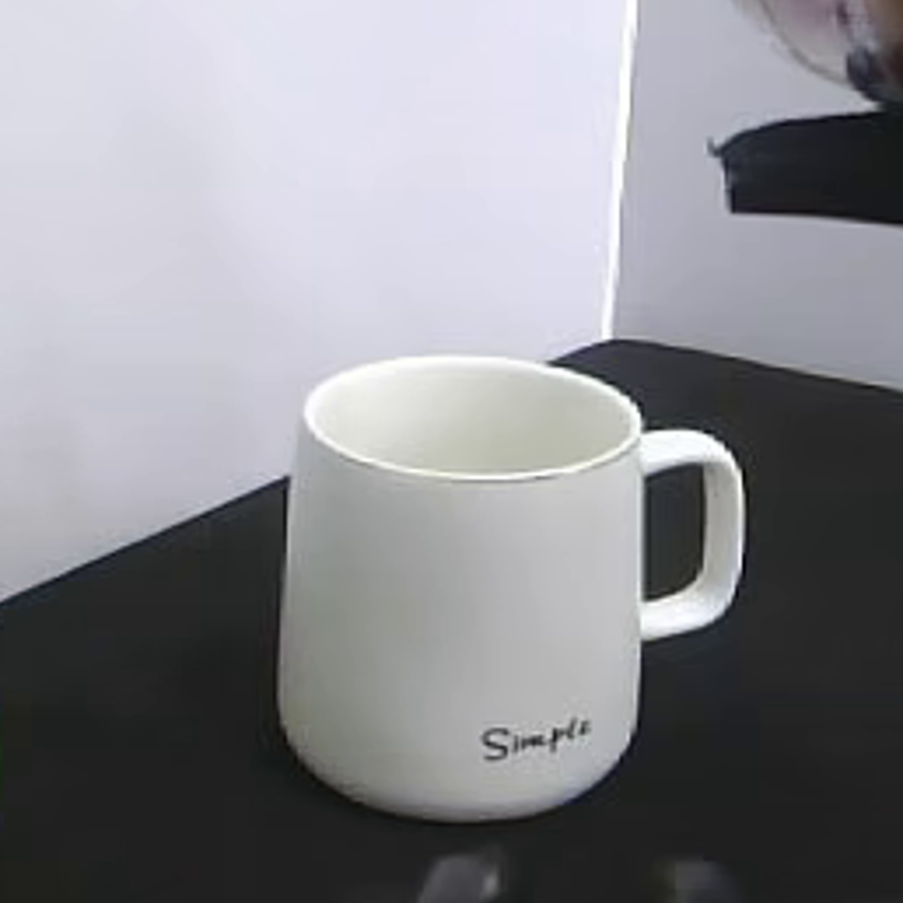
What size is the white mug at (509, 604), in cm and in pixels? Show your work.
True span ≈ 12.2 cm
Endpoints: (494, 821), (527, 360)
Span in pixels = sqrt((527 - 494)^2 + (821 - 360)^2) = 462 px
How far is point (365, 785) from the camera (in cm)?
40.8
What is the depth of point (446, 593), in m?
0.390
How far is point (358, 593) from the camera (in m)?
0.398
